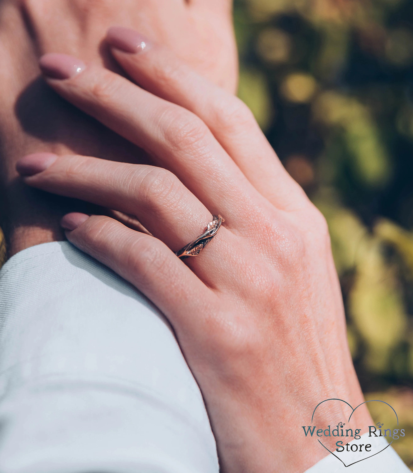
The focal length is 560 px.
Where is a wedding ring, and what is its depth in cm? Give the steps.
Pixel: (201, 239)
Edges: (181, 258), (223, 218)
Span in pixels = √((223 - 181)² + (258 - 218)²) = 58 px
Real span ≈ 1.8 cm
Depth = focal length · real span / span in pixels = 560 · 1.8 / 58 = 17.4 cm
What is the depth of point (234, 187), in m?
0.18
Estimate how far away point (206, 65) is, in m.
0.22
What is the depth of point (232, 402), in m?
0.16
